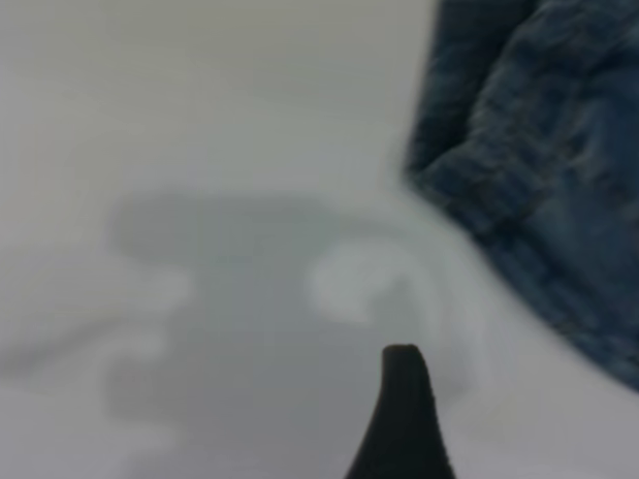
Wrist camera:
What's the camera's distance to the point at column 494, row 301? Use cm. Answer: Approximately 26.6 cm
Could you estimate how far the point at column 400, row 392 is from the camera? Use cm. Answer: Approximately 10.5 cm
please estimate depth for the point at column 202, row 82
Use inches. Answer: Approximately 10.0 in
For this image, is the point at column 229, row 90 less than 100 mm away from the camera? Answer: No
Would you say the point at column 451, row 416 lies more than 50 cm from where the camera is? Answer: No
